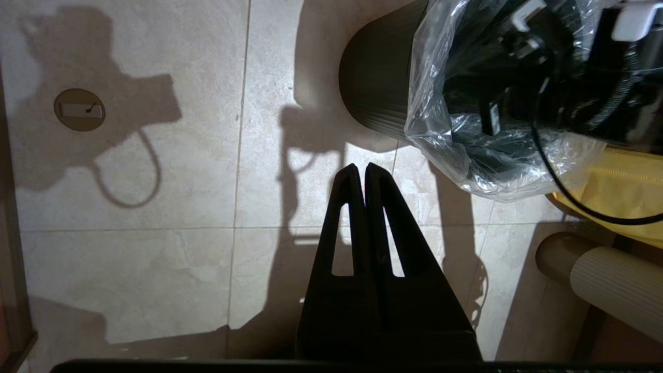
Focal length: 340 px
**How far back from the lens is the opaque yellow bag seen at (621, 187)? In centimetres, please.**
71.1 cm.

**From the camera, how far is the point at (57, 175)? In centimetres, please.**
49.0 cm.

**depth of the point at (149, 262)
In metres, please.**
0.569 m.

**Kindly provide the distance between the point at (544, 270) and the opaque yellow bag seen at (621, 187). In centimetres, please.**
31.7 cm.

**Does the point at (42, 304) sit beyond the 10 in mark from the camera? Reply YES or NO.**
YES.

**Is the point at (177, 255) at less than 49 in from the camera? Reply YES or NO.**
YES.

